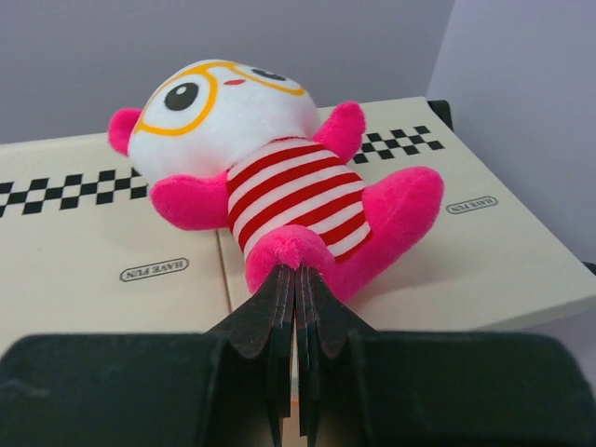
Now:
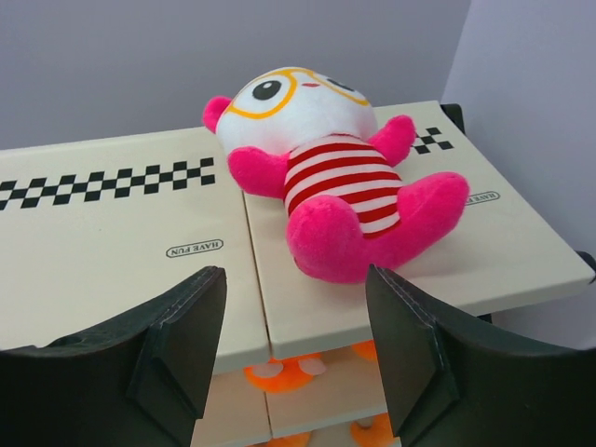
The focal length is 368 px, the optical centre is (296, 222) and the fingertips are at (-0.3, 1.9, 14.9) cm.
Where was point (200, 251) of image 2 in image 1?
[162, 273]
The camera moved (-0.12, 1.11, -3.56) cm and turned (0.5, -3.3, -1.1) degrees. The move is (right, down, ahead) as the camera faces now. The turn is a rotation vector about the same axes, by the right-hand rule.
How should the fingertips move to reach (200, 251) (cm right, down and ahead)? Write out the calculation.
In image 1: (162, 273)
Lens distortion: small
With the camera's turn undone = (162, 273) rotated by (-0.5, 3.3, 1.1) degrees = (184, 273)
Shift in y = 273 - 251 = 22 px
Pixels from centre = 273 - 222 = 51 px
Depth = (focal length · move down - pixels from centre · move ahead) / shift = (368 · 1.11 - 51 · (-3.56)) / 22 = (408.48 - (-181.56)) / 22 = 590.04 / 22 = 26.8 cm
Right of the camera = (x - centre x) · depth / focal length = (200 - 296) · 26.8 / 368 = -7.0 cm
Down from the camera = (y - centre y) · depth / focal length = (251 - 222) · 26.8 / 368 = 2.1 cm
Offset = (right, down, depth) - fingertips = (-7.0, 2.1, 26.8) - (-0.3, 1.9, 14.9) = (-6.7, 0.2, 11.9) cm
Between the fingers? no
